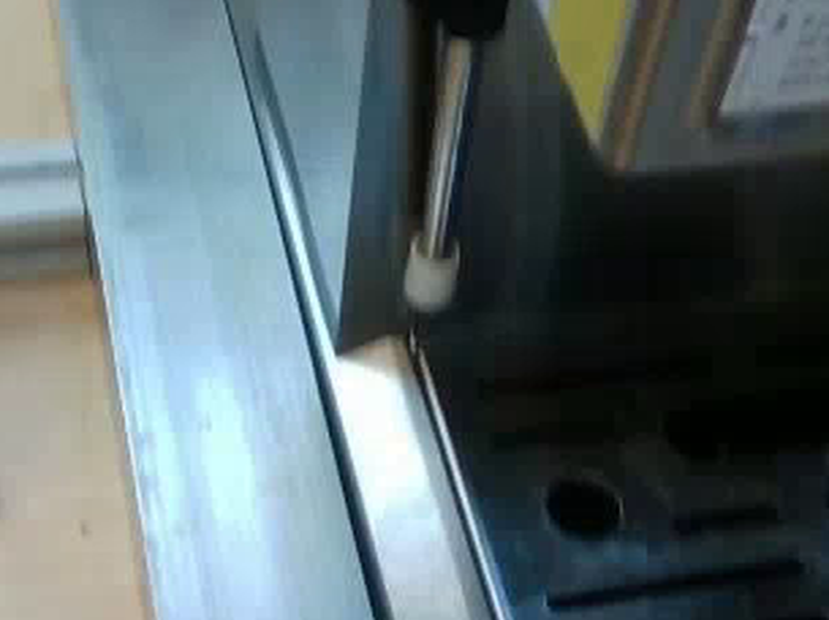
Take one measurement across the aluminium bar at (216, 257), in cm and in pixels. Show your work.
Actual span ≈ 4.9 cm
Endpoints: (101, 276), (284, 247)
Span in the image = √((284 − 101)² + (276 − 247)²) = 185 px
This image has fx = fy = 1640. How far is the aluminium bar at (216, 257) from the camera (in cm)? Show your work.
Depth = focal length × actual span ÷ span in the image = 1640 × 4.9 ÷ 185 = 43.4 cm
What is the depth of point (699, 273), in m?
0.433
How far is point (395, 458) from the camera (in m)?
0.408
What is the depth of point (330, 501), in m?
0.401
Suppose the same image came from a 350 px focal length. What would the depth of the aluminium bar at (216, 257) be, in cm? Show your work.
Depth = focal length × actual span ÷ span in the image = 350 × 4.9 ÷ 185 = 9.3 cm
